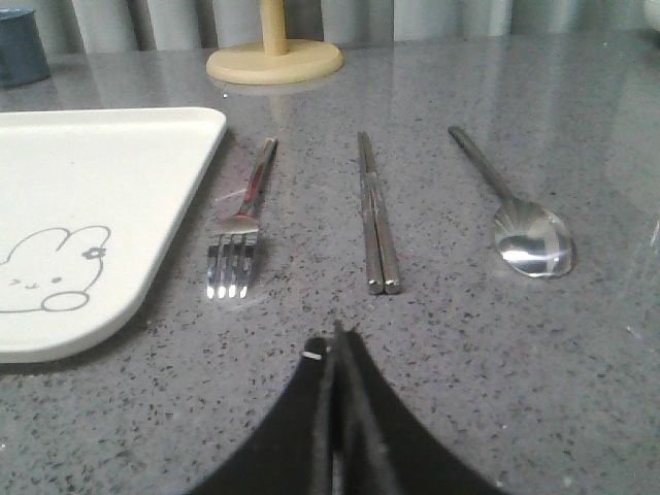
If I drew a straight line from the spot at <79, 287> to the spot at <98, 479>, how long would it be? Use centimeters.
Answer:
approximately 10.4 cm
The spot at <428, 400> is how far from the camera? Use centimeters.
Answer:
approximately 17.6 cm
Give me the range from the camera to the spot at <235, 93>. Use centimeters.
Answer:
approximately 48.8 cm
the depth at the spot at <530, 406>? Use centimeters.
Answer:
approximately 17.2 cm
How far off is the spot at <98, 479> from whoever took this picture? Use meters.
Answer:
approximately 0.157 m
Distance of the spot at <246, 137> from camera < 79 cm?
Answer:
yes
